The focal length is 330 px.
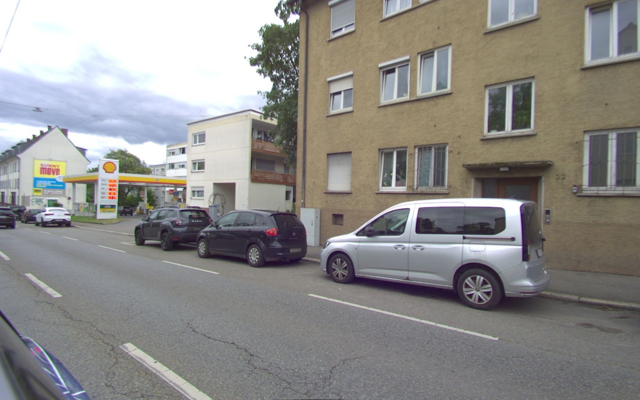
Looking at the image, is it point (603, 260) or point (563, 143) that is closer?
point (603, 260)

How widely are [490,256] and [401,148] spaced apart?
610 centimetres

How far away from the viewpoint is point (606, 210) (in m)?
7.37

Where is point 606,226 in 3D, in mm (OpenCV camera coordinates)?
(6465, 595, 7364)

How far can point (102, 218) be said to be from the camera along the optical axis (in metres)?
32.8

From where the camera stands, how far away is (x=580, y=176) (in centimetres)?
765

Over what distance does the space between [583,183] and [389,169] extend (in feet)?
17.5

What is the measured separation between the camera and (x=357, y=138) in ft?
38.7

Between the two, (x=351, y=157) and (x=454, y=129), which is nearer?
(x=454, y=129)

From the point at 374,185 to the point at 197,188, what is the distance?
26564 mm

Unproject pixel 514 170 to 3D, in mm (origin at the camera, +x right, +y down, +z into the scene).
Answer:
(5127, -712, 8531)

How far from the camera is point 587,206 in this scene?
7585 mm

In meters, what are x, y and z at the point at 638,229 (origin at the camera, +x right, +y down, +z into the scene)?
(6.85, 0.63, 7.05)

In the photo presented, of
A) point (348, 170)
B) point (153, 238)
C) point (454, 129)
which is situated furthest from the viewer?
point (153, 238)

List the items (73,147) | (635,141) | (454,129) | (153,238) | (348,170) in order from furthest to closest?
(73,147)
(153,238)
(348,170)
(454,129)
(635,141)

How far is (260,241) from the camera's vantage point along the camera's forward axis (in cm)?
888

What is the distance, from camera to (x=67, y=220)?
27339mm

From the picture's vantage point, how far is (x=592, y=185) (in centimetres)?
761

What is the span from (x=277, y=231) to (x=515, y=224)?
553 centimetres

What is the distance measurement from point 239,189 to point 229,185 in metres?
4.49

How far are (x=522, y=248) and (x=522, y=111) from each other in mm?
5383

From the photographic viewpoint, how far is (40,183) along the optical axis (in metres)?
62.3
